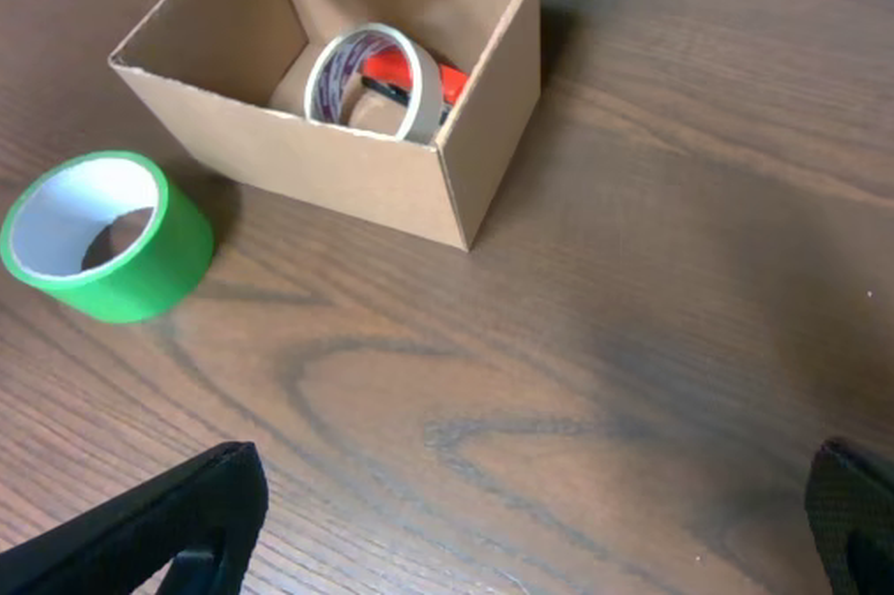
In this image, is the box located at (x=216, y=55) less than 20 centimetres from the tips of the fingers? Write 1 for yes and 0 for no.
0
In the left-right direction, how far is the green tape roll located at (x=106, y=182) from the fingers in cm? Tell me briefly.
From here, 25.9 centimetres left.
If we only count the gripper's forward direction, how far is the green tape roll from the fingertips in cm? Tell me briefly.
The green tape roll: 26.2 centimetres.
